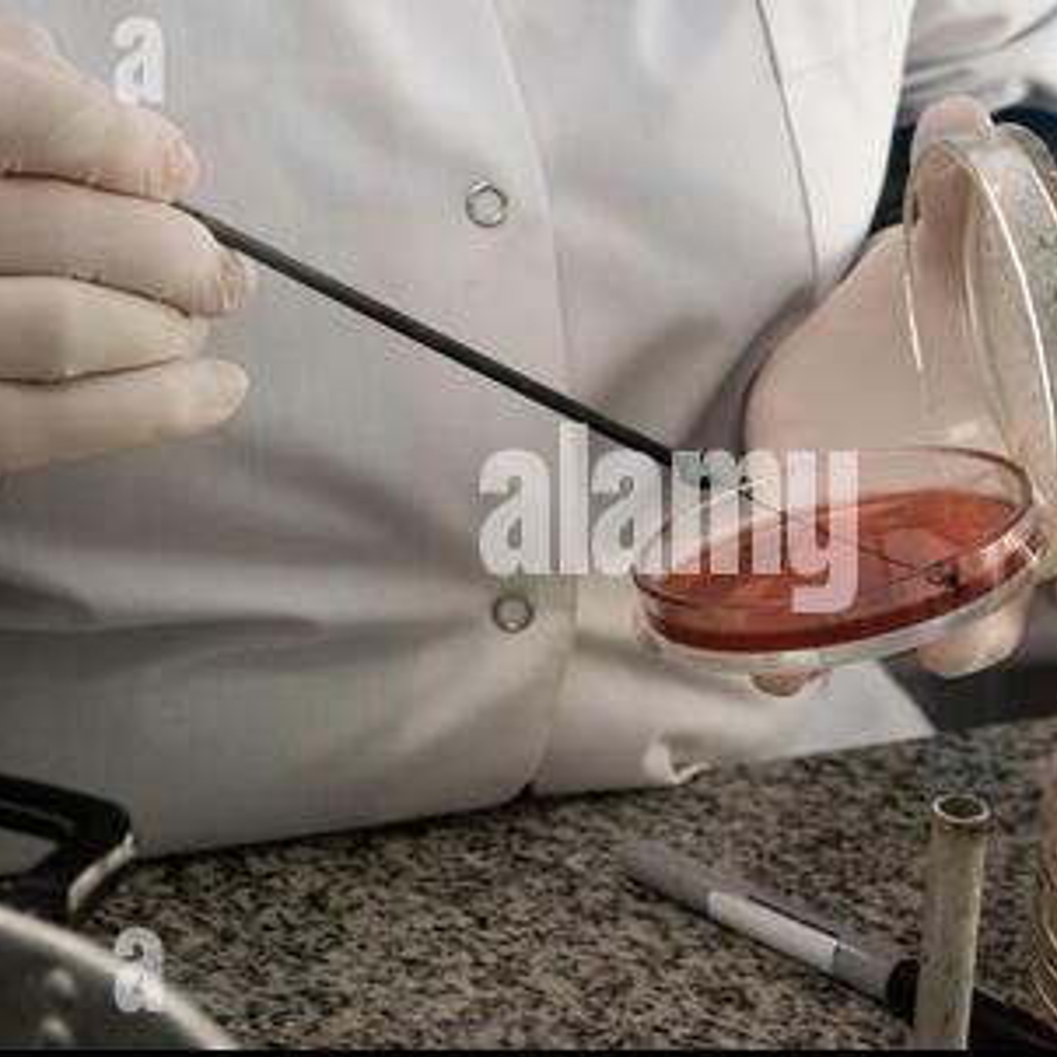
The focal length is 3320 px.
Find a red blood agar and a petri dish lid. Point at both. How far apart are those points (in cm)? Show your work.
Red blood agar: at (887, 558), depth ≈ 72.8 cm
Petri dish lid: at (1023, 330), depth ≈ 70.8 cm
Difference in the image plane ≈ 5.6 cm
Depth difference = 72.8 - 70.8 = 2.0 cm
Straight-line distance = √(difference in the image plane² + depth difference²) = √(5.6² + 2.0²) = 5.9 cm
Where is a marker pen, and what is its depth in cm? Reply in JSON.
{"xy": [820, 943], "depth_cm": 75.3}
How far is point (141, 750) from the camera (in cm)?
79.4
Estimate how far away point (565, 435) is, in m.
0.800
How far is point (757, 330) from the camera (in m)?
0.835
